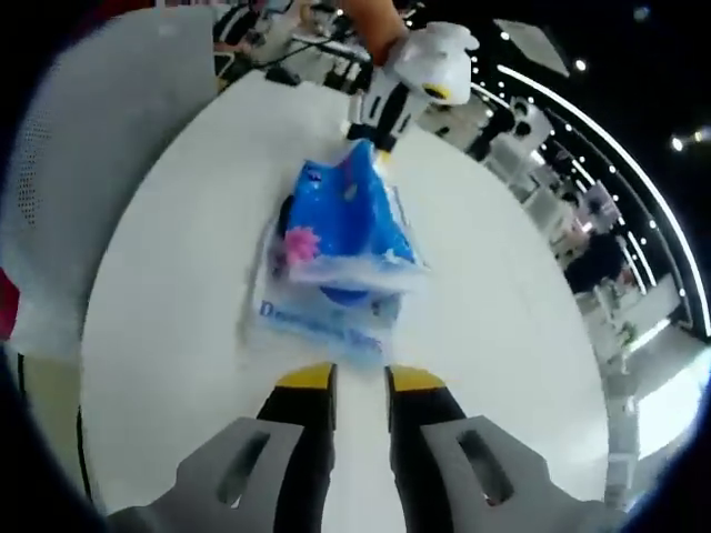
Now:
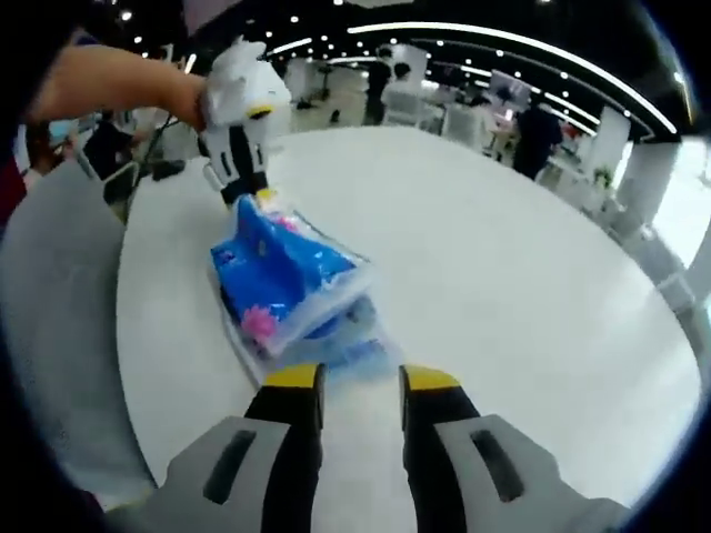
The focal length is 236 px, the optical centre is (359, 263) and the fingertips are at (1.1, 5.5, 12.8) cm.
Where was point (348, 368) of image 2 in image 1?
[342, 345]
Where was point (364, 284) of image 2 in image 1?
[408, 287]
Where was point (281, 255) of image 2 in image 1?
[364, 208]
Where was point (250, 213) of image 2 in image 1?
[363, 159]
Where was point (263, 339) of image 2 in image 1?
[294, 258]
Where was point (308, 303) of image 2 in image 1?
[355, 261]
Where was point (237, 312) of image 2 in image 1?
[287, 222]
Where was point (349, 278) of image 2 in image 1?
[405, 269]
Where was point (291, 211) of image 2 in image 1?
[392, 184]
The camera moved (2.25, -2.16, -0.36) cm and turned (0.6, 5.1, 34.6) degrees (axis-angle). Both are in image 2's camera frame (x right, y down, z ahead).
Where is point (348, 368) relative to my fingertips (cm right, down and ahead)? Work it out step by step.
Same point in image 1: (342, 345)
Lens distortion: too large to triangulate
Estimated depth ≈ 17.1 cm
Right of the camera ≈ -0.9 cm
Down from the camera ≈ 8.2 cm
From the fingertips = (right, down, depth) - fingertips = (-0.9, 8.2, 17.1) - (1.1, 5.5, 12.8) = (-2.0, 2.7, 4.3) cm
Between the fingers? no
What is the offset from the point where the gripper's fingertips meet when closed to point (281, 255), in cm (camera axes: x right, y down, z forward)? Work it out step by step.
Same point in image 1: (364, 208)
Lens distortion: small
With the camera's turn undone = (364, 208) rotated by (-0.6, -5.1, -34.6) degrees = (313, 223)
Parallax in x = 313 - 281 = 32 px
Pixels from centre = 313 - 359 = -46 px
Depth = (focal length * move right - pixels from centre * move ahead) / parallax = (236 * 2.25 - (-46) * (-0.36)) / 32 = (531 - 16.56) / 32 = 514.44 / 32 = 16.1 cm
Right of the camera ≈ -5.5 cm
Down from the camera ≈ -0.5 cm
From the fingertips = (right, down, depth) - fingertips = (-5.5, -0.5, 16.1) - (1.1, 5.5, 12.8) = (-6.6, -6.0, 3.3) cm
Between the fingers? no
